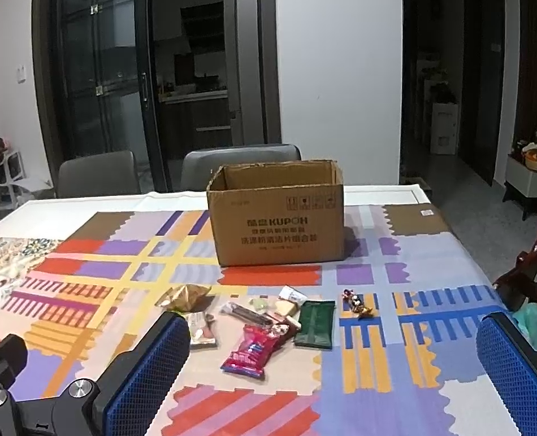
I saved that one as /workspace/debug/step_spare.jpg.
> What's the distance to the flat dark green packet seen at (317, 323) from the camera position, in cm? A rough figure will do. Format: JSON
{"estimate_cm": 48}
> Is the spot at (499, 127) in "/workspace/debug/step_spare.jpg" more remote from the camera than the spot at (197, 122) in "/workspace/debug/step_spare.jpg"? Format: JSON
{"estimate": false}
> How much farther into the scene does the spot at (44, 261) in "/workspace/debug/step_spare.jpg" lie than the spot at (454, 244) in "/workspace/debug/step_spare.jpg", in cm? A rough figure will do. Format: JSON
{"estimate_cm": 11}
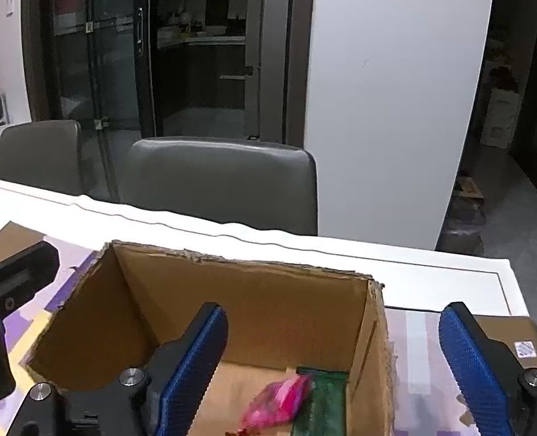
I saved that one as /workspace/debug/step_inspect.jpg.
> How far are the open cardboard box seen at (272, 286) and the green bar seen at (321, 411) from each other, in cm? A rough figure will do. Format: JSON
{"estimate_cm": 13}
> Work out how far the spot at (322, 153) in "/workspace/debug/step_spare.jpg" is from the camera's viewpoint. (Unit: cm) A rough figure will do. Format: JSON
{"estimate_cm": 172}
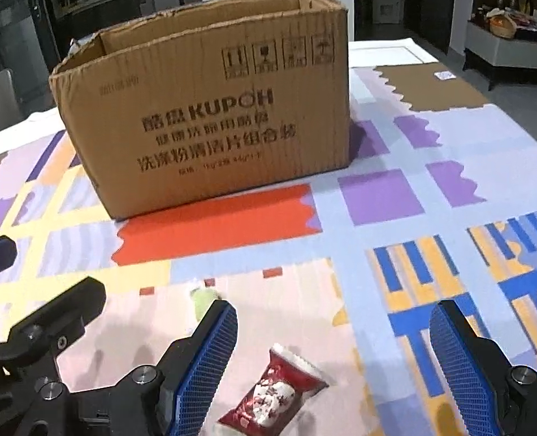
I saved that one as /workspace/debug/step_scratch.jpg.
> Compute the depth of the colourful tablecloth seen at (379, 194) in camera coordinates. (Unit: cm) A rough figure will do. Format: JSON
{"estimate_cm": 29}
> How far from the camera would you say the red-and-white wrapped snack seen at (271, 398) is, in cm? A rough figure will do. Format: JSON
{"estimate_cm": 17}
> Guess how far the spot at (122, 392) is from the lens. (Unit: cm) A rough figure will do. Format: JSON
{"estimate_cm": 7}
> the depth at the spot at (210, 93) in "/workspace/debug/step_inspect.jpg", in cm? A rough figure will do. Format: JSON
{"estimate_cm": 333}
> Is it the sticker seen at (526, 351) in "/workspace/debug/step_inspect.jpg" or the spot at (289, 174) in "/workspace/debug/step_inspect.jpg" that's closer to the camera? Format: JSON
{"estimate": "sticker seen at (526, 351) in \"/workspace/debug/step_inspect.jpg\""}
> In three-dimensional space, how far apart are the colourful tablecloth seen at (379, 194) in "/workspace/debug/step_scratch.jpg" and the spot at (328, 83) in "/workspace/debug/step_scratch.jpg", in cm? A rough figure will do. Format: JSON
{"estimate_cm": 11}
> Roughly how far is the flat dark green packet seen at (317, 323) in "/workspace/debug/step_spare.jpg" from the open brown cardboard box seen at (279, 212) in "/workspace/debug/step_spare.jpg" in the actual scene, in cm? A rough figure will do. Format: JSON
{"estimate_cm": 20}
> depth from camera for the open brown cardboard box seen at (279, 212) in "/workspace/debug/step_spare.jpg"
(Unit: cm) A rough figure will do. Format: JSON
{"estimate_cm": 59}
